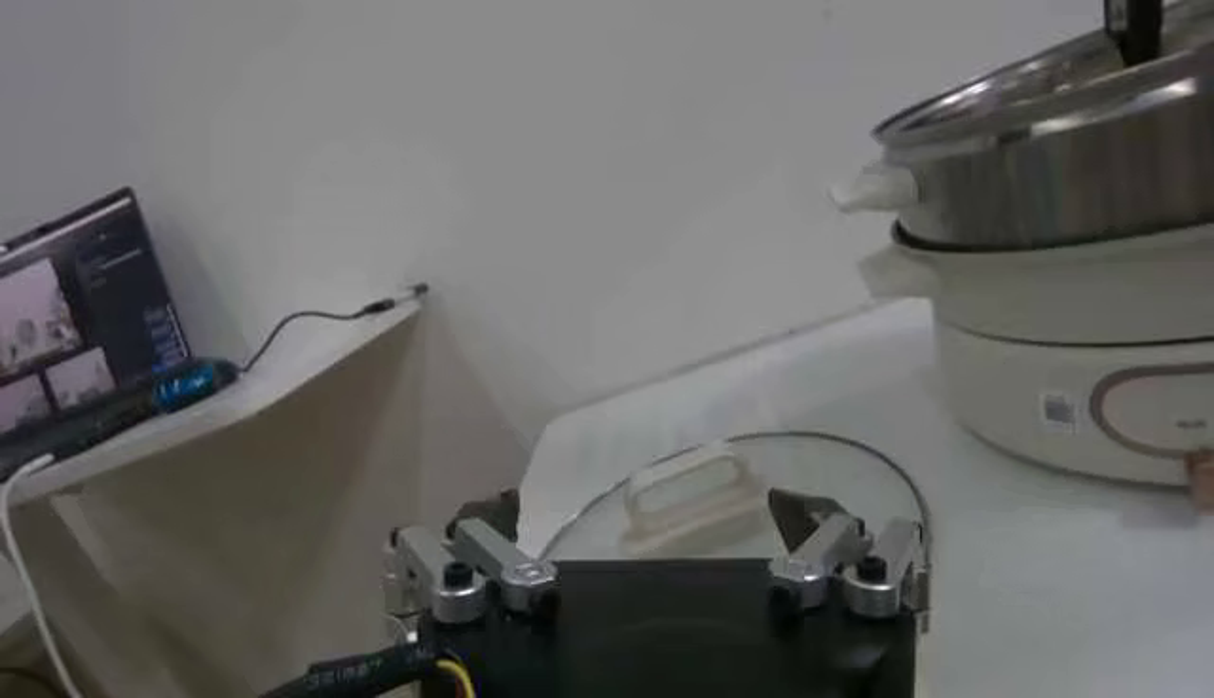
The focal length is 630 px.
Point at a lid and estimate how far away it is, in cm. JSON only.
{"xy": [689, 509], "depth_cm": 43.2}
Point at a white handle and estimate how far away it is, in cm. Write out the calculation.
Location: (882, 190)
Endpoints: (831, 189), (916, 185)
Apparent size = √((916 − 831)² + (189 − 185)²) = 85 px
Actual size ≈ 5.2 cm
Distance = focal length × actual size / apparent size = 630 × 5.2 / 85 = 38.5 cm
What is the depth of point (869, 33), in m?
0.645
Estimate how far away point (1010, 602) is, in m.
0.305
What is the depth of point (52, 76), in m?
0.740
